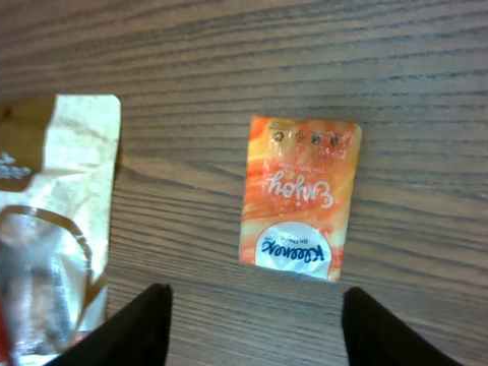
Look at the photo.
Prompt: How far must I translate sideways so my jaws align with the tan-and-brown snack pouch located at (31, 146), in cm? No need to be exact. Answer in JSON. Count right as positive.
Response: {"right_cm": -14}

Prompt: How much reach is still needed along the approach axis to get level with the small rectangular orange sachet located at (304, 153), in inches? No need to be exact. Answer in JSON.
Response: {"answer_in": 3}

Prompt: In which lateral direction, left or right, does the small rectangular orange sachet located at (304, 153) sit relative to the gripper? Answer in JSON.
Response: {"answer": "right"}

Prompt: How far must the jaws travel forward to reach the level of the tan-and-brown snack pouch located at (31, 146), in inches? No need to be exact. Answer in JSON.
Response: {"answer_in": 5}

